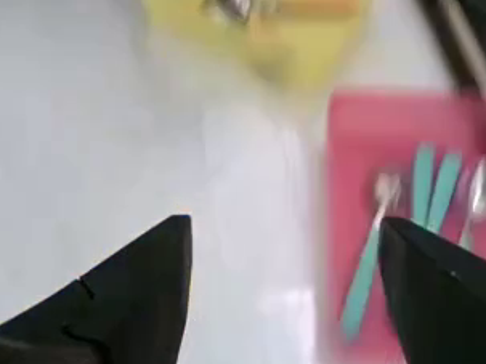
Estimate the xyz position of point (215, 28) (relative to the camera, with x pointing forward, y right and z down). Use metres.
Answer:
(0.607, -0.033, -0.184)

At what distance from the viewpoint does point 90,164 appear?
56.1 centimetres

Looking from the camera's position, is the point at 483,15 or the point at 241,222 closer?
the point at 241,222

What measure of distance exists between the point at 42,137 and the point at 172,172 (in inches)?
6.13

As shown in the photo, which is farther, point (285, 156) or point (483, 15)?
point (483, 15)

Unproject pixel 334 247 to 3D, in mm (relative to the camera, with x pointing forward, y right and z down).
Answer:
(524, 91, 65)

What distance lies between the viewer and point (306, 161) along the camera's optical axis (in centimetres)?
56.9

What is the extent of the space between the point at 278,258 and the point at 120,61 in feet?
1.021

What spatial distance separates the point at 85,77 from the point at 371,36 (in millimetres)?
364

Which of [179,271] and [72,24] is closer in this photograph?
[179,271]

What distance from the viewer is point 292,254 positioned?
1.707 feet

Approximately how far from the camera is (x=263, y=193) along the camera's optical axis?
21.64 inches

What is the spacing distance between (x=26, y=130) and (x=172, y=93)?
17.1cm

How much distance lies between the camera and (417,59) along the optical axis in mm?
640

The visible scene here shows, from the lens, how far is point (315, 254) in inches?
20.50

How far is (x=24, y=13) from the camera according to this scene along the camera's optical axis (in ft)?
2.169

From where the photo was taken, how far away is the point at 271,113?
59.7 centimetres
